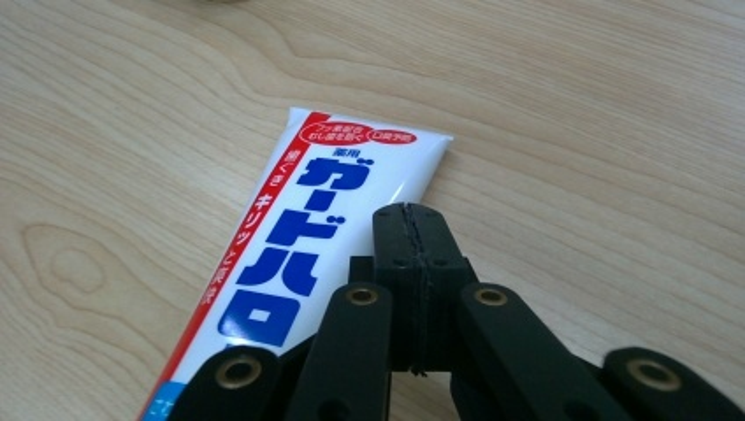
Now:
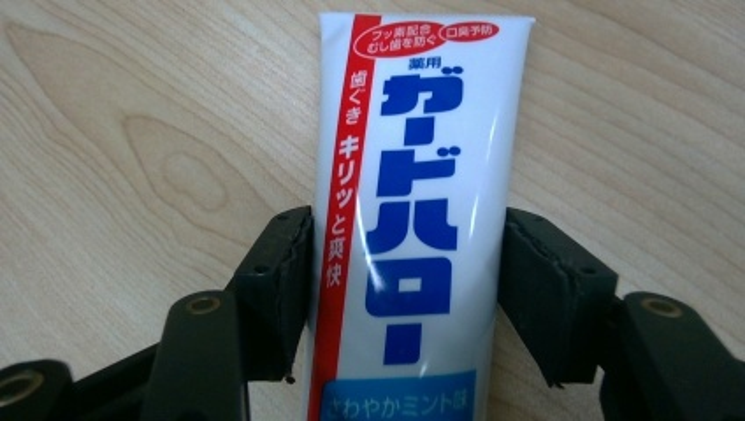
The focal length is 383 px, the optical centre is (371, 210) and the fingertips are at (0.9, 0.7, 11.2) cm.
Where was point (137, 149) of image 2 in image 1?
[31, 251]
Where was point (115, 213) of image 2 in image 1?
[3, 309]
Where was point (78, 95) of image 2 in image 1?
out of view
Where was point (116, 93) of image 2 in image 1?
[20, 210]
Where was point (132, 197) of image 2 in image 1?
[20, 292]
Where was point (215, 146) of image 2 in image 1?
[100, 239]
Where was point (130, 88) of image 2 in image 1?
[33, 204]
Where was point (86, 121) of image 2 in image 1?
out of view
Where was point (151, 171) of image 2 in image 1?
[41, 267]
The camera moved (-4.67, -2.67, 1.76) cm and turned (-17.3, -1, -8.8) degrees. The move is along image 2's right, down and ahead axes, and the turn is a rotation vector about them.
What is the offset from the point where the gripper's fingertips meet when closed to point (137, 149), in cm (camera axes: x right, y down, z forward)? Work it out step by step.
Same point in image 1: (31, 251)
Lens distortion: small
Without the rotation = (31, 251) rotated by (17.3, 1, 8.8) degrees = (38, 81)
Shift in x = 38 - 137 = -99 px
Pixels from centre = 38 - 371 = -333 px
Depth = (focal length * move right - pixels from centre * move ahead) / shift = (383 * (-4.67) - (-333) * 1.76) / (-99) = (-1788.61 - (-586.08)) / (-99) = -1202.53 / (-99) = 12.1 cm
Right of the camera = (x - centre x) * depth / focal length = (137 - 371) * 12.1 / 383 = -7.4 cm
Down from the camera = (y - centre y) * depth / focal length = (149 - 210) * 12.1 / 383 = -1.9 cm
Offset = (right, down, depth) - fingertips = (-7.4, -1.9, 12.1) - (0.9, 0.7, 11.2) = (-8.3, -2.6, 0.9) cm
Between the fingers? no
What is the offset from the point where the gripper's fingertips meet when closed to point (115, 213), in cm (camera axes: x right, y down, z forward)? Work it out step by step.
Same point in image 1: (3, 309)
Lens distortion: small
Without the rotation = (3, 309) rotated by (17.3, 1, 8.8) degrees = (17, 136)
Shift in x = 17 - 115 = -98 px
Pixels from centre = 17 - 371 = -354 px
Depth = (focal length * move right - pixels from centre * move ahead) / shift = (383 * (-4.67) - (-354) * 1.76) / (-98) = (-1788.61 - (-623.04)) / (-98) = -1165.57 / (-98) = 11.9 cm
Right of the camera = (x - centre x) * depth / focal length = (115 - 371) * 11.9 / 383 = -8.0 cm
Down from the camera = (y - centre y) * depth / focal length = (213 - 210) * 11.9 / 383 = 0.1 cm
Offset = (right, down, depth) - fingertips = (-8.0, 0.1, 11.9) - (0.9, 0.7, 11.2) = (-8.9, -0.6, 0.7) cm
Between the fingers? no
